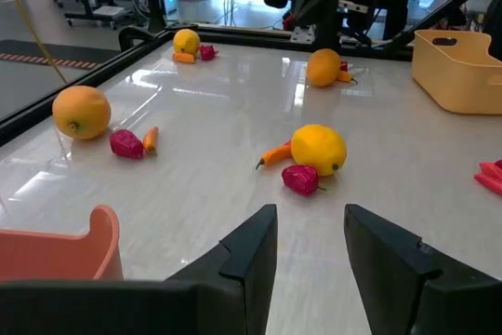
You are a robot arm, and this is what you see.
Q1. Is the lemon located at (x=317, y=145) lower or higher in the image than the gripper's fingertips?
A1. Higher.

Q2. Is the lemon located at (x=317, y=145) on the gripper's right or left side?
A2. Right.

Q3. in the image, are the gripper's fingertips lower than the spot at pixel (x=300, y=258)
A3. No.

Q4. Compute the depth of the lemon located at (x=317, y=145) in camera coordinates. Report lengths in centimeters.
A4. 30 cm.

